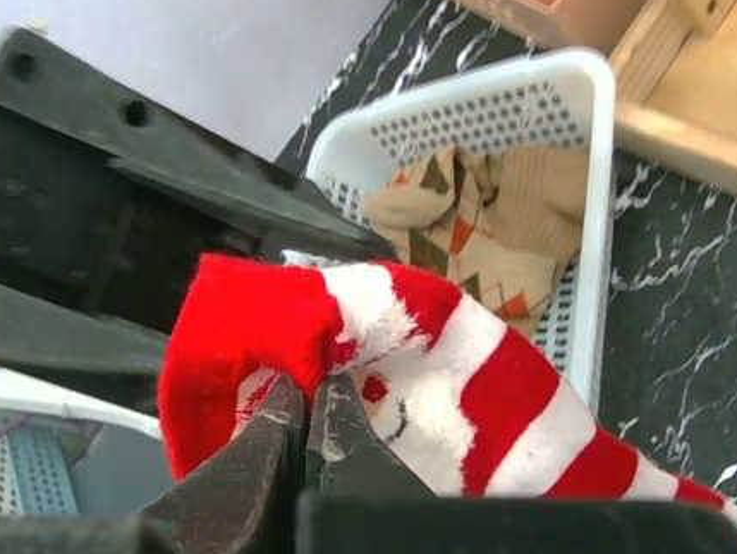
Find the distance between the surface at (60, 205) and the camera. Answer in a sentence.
From where the picture was taken, the surface at (60, 205) is about 21.3cm away.
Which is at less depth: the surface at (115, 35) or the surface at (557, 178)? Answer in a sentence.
In this photo, of the surface at (115, 35) and the surface at (557, 178), the one closer to the camera is the surface at (557, 178).
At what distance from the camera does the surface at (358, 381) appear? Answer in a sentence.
From where the picture was taken, the surface at (358, 381) is about 16.3cm away.
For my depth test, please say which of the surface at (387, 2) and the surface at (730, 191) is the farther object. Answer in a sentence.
Looking at the surface at (387, 2) and the surface at (730, 191), the one further back is the surface at (387, 2).
